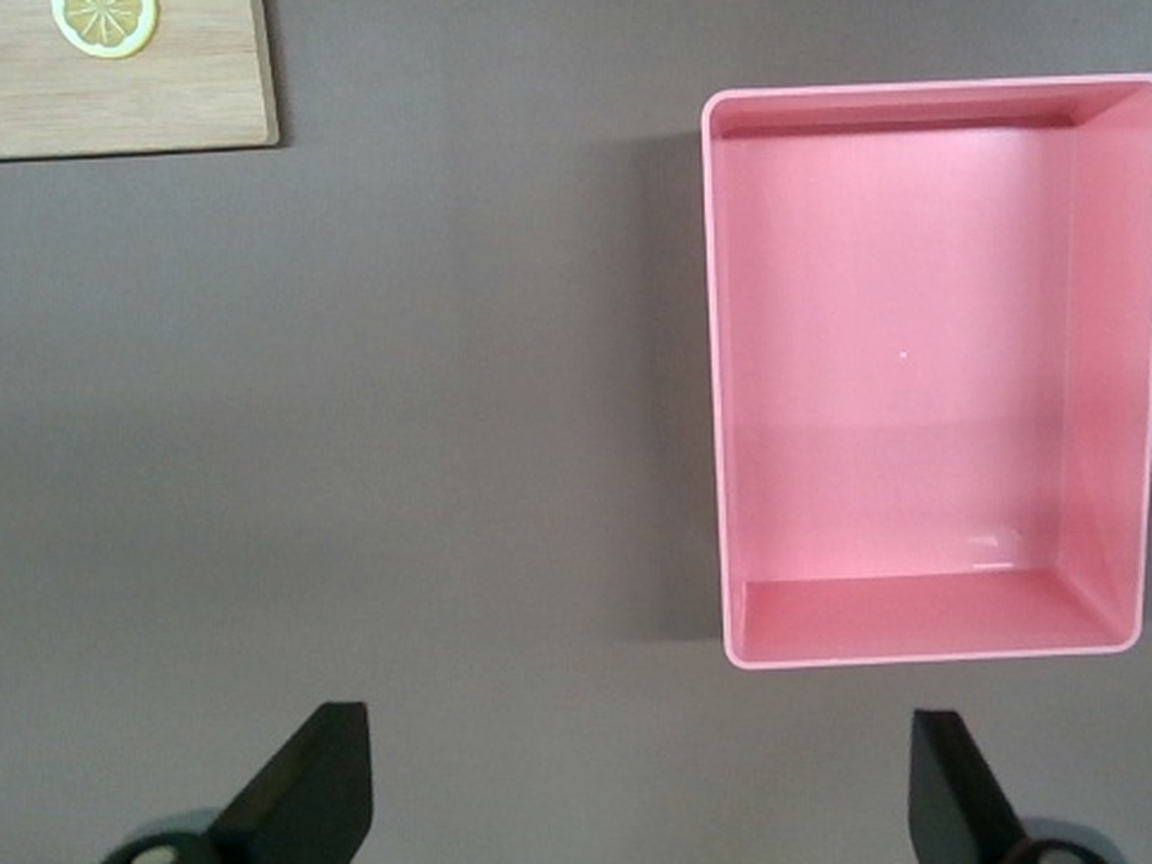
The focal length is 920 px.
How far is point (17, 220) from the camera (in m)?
0.578
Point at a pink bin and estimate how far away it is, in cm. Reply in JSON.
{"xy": [934, 251], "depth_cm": 58.1}
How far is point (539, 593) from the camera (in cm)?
62.9
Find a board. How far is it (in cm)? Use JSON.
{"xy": [24, 96], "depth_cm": 55.3}
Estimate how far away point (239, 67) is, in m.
0.549
